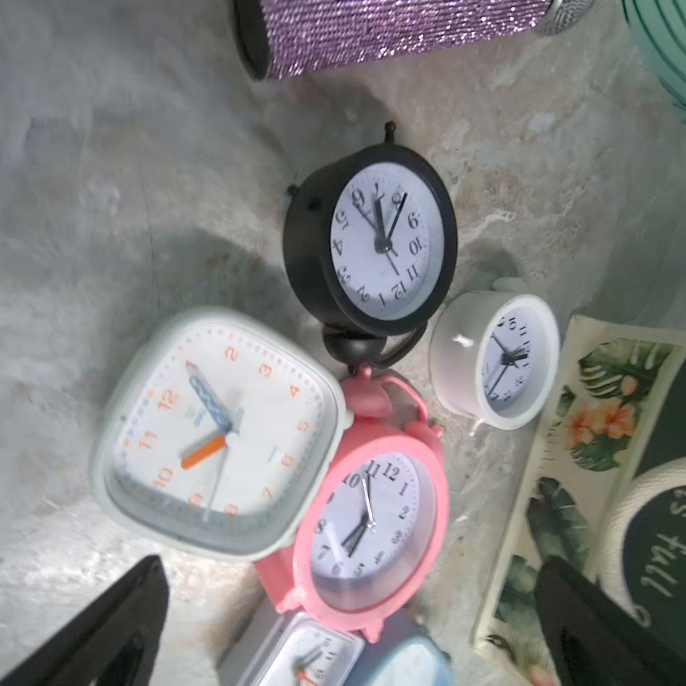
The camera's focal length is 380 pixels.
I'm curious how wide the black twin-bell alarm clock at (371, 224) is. Roughly 9.3 centimeters.
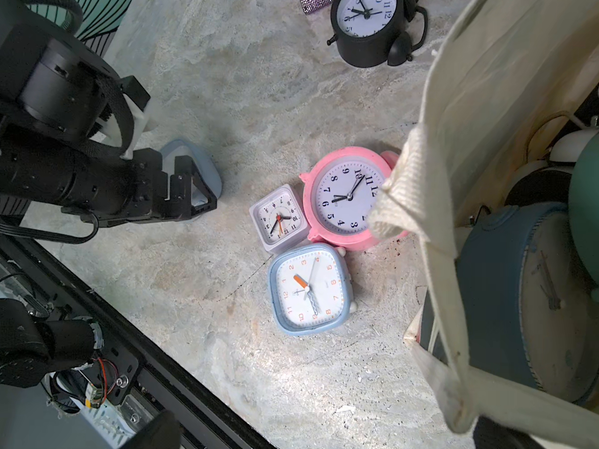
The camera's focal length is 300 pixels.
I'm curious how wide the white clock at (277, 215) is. Roughly 6.4 centimeters.
